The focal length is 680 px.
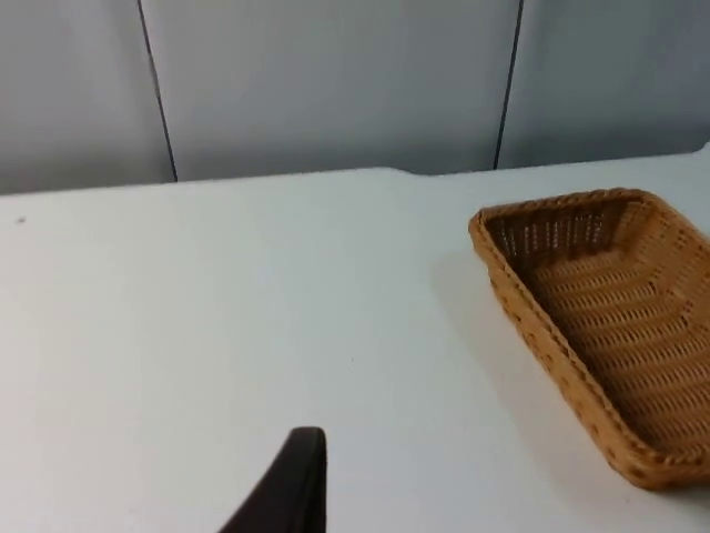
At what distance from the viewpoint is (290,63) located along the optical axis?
0.770 m

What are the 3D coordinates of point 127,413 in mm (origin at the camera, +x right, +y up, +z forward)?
(-180, -104, 531)

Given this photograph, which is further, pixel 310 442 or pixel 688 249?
pixel 688 249

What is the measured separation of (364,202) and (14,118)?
0.404 metres

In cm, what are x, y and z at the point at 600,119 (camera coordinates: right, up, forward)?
(30.8, 20.3, 87.4)

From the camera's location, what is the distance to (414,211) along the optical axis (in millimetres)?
761

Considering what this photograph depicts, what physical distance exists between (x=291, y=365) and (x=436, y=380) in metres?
0.122

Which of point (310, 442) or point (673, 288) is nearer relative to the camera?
point (310, 442)

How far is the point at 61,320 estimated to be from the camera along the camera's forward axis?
0.614 m

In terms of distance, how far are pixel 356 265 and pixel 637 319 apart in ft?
0.870

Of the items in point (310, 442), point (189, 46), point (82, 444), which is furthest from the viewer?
point (189, 46)

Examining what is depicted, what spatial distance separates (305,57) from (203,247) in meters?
0.247

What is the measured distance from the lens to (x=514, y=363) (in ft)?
1.892

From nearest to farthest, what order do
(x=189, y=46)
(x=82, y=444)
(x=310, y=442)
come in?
(x=310, y=442) → (x=82, y=444) → (x=189, y=46)

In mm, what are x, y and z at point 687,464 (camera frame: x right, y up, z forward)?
(207, -117, 432)

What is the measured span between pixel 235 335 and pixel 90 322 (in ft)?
0.434

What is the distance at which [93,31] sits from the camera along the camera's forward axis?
2.350 feet

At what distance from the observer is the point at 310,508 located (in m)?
0.089

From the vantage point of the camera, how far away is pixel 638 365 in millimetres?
570

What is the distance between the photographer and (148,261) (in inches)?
26.90

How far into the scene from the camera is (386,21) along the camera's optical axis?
752 millimetres

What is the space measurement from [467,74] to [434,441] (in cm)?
47.5

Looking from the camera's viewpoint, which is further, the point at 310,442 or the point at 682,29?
the point at 682,29
